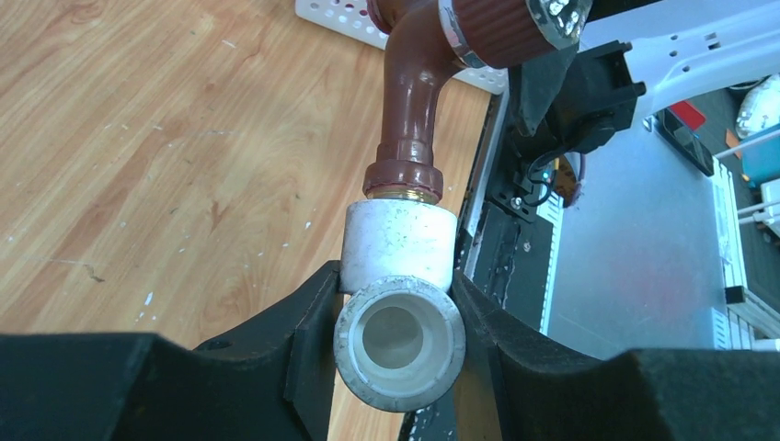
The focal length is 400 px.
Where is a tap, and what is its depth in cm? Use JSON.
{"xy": [410, 100], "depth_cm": 13.5}
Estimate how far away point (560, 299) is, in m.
0.452
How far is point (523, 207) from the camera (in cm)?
45.7
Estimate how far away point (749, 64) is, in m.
0.335
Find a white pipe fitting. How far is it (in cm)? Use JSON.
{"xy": [401, 240], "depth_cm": 11.5}
